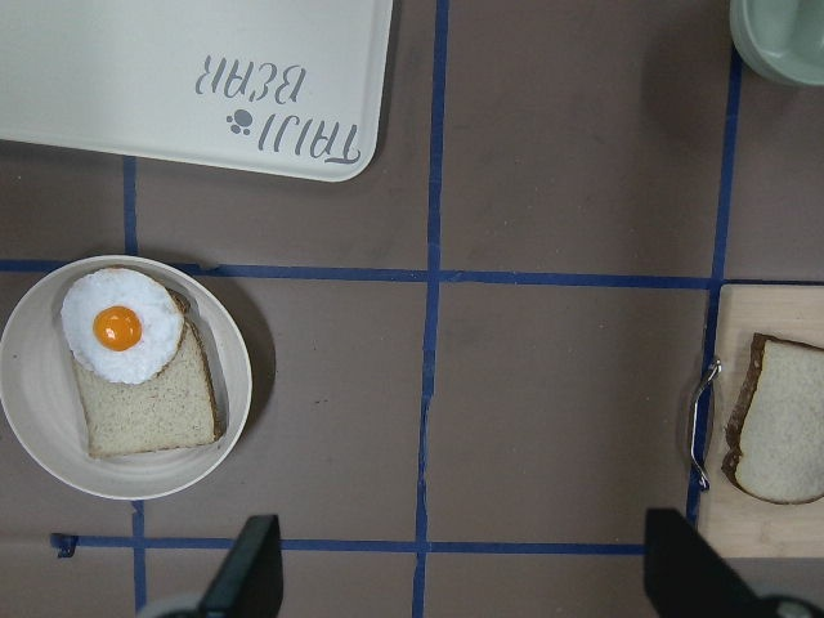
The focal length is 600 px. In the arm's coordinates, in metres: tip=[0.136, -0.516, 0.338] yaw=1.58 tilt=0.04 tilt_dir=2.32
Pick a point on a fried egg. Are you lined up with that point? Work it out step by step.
Fried egg: pixel (121, 318)
Going straight down, the gripper lands at: (417, 345)
Error right in the picture ~ -0.229 m
Error up in the picture ~ 0.030 m
Picture right, in the arm's axes = (cos(yaw), sin(yaw)) = (cos(1.58), sin(1.58)) = (-0.009, 1.000)
Picture up, in the arm's axes = (-sin(yaw), cos(yaw)) = (-1.000, -0.009)
Move = error right * picture right + error up * picture up = -0.229 * (-0.009, 1.000) + 0.030 * (-1.000, -0.009) = (-0.028, -0.229) m
Goal = tip + move = (0.136, -0.516) + (-0.028, -0.229) = (0.108, -0.745) m
Distance to move = sqrt((-0.028)**2 + (-0.229)**2) = 0.231 m
Lined up (within 0.02 m)? 0.231 >= 0.02, so no
